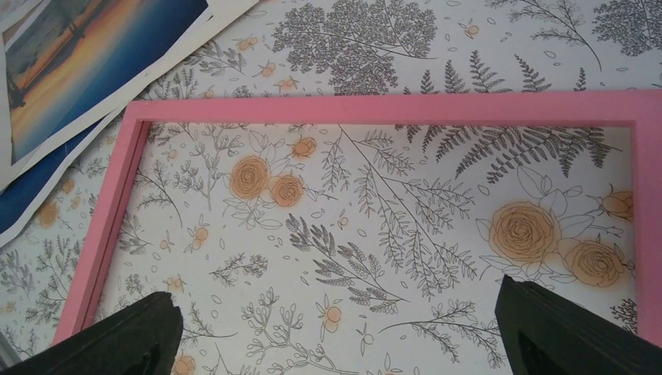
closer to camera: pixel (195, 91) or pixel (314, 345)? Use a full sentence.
Looking at pixel (195, 91) and pixel (314, 345), what sits nearer the lens is pixel (314, 345).
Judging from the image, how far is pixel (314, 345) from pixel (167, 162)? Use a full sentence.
Pixel (314, 345) and pixel (167, 162) are 22.5 cm apart.
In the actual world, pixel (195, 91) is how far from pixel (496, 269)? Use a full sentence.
Pixel (195, 91) and pixel (496, 269) sit about 31.7 cm from each other.
